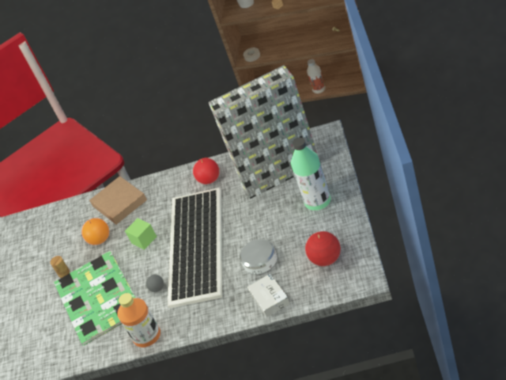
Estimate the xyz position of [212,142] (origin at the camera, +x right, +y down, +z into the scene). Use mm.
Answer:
(-169, -198, 3896)

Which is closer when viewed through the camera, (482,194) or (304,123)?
(304,123)

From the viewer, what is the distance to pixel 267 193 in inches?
93.84

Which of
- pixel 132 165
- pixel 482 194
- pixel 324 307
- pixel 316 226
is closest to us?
pixel 324 307

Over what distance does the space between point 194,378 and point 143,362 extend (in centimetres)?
97.1

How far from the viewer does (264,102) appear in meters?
2.223

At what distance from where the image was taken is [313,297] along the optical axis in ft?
6.917

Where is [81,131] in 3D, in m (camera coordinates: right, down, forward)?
(-0.624, -0.211, 3.408)

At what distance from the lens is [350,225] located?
2.230 meters

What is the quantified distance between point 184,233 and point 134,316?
1.086 ft

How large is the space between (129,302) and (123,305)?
1.5cm

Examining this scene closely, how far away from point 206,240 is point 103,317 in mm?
311

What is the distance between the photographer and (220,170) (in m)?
2.494

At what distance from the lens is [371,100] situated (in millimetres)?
2364

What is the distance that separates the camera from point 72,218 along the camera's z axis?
2521mm

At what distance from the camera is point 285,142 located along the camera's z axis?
2.321 m

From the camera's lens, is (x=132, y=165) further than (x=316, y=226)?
Yes

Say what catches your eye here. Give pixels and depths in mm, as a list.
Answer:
- box (268, 295): 2112 mm
- can (258, 256): 2192 mm
